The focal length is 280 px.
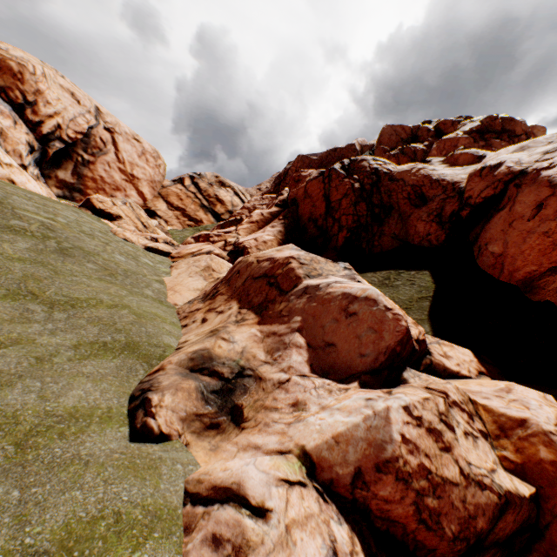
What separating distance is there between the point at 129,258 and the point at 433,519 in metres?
20.6

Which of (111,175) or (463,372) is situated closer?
(463,372)

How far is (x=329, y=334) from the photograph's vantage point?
1043 centimetres

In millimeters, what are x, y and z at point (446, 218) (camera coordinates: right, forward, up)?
(15537, 25828, 5529)

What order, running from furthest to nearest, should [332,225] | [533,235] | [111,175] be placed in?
[111,175] > [332,225] > [533,235]

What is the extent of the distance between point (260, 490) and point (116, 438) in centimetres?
387

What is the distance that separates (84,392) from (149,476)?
3.24m

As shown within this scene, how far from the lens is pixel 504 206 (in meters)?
20.3

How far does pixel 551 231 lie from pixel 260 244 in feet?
69.0

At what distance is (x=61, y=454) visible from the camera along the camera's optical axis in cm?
619

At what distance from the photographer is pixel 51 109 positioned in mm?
31984

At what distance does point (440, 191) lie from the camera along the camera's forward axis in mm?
27297

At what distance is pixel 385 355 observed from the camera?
931cm

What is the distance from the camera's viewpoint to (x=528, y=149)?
23.6 metres

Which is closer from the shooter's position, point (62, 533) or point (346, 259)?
point (62, 533)

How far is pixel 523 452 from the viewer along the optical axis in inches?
346

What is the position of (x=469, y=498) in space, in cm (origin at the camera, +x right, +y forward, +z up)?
(474, 691, -545)

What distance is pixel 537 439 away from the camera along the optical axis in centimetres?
883

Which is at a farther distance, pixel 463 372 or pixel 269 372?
pixel 463 372

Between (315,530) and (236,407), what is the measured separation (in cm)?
390

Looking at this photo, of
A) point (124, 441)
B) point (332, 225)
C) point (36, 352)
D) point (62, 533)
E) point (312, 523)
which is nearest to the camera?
point (62, 533)

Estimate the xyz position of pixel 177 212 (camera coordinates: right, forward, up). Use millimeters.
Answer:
(-17765, 49219, 11613)

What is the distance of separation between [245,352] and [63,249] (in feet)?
40.7
